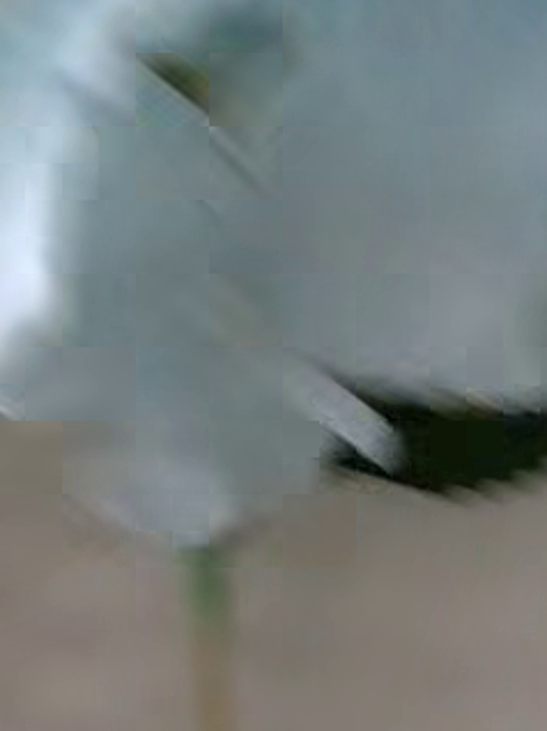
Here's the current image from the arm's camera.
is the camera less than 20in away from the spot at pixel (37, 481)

Yes.

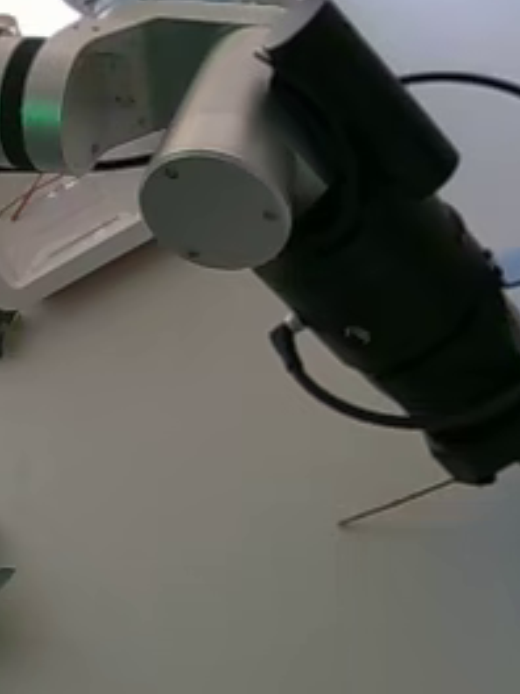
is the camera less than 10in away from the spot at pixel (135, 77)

No.

